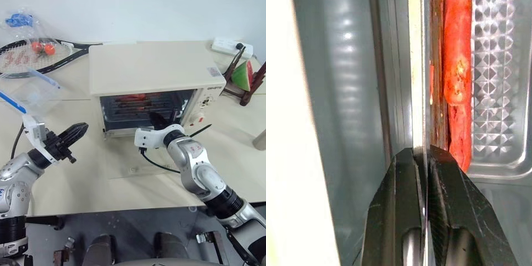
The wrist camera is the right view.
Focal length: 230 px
Question: Estimate how far from the lens point x=388, y=183 is. Report lengths in mm. Digits only.
Answer: 69

Question: Is point x=416, y=55 less than 54 millimeters from the camera?
Answer: no

Question: Point x=505, y=72: less than 400 millimeters from camera?
Answer: yes

Question: depth from camera for point x=430, y=165
Report lengths in mm. Digits only.
Answer: 79

Question: Let me know the depth of point x=402, y=209. Report lengths in mm. Digits only.
Answer: 61

